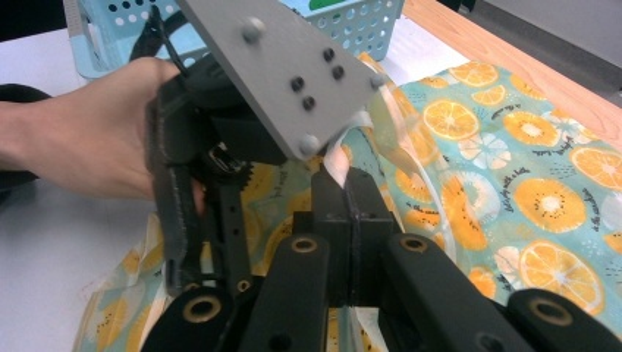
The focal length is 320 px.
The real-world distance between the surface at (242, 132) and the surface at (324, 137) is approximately 41 mm.
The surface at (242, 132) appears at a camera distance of 136 mm.
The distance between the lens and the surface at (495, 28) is 1573 mm.
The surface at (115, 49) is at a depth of 368 mm.
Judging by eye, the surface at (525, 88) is 316 mm from the camera.
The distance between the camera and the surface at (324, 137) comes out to 114 mm.
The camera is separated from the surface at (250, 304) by 62 mm.
